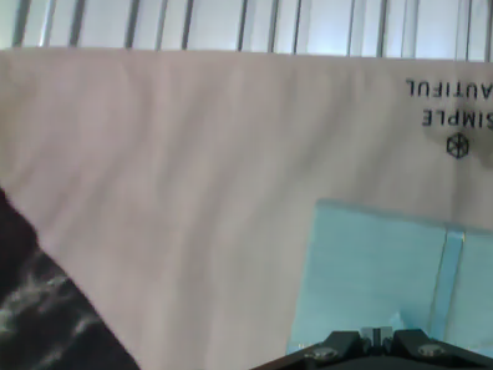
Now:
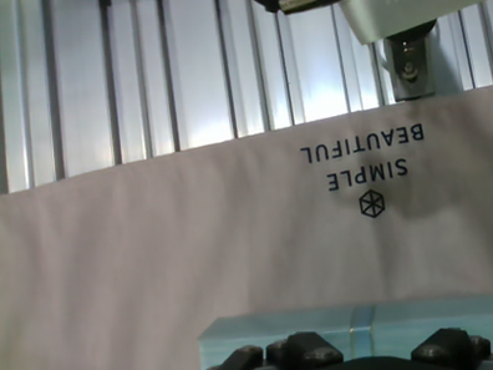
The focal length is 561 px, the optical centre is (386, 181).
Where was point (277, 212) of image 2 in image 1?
[371, 130]
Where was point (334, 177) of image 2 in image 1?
[429, 113]
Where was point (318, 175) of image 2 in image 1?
[415, 107]
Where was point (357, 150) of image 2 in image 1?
[456, 95]
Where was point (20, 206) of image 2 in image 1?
[144, 63]
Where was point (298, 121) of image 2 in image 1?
[408, 55]
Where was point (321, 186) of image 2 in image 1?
[416, 118]
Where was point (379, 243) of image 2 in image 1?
[455, 182]
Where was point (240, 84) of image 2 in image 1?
[365, 8]
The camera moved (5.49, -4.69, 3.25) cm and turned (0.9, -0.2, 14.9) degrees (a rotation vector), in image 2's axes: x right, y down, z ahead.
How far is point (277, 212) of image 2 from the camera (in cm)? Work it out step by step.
In image 1: (371, 130)
Lens distortion: small
With the camera's turn undone = (371, 130) rotated by (-0.9, 0.2, -14.9) degrees = (362, 144)
Parallax in x = 362 − 277 = 85 px
Pixels from centre = 362 − 386 = -24 px
Depth = (focal length × move right − pixels from centre × move ahead) ÷ parallax = (561 × 5.49 − (-24) × 3.25) ÷ 85 = (3079.89 − (-78)) ÷ 85 = 3157.89 ÷ 85 = 37.2 cm
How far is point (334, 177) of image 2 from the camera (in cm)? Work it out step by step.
In image 1: (429, 113)
Lens distortion: small
With the camera's turn undone = (429, 113) rotated by (-0.9, 0.2, -14.9) degrees = (413, 113)
Parallax in x = 413 − 334 = 79 px
Pixels from centre = 413 − 386 = 27 px
Depth = (focal length × move right − pixels from centre × move ahead) ÷ parallax = (561 × 5.49 − 27 × 3.25) ÷ 79 = (3079.89 − 87.75) ÷ 79 = 2992.14 ÷ 79 = 37.9 cm
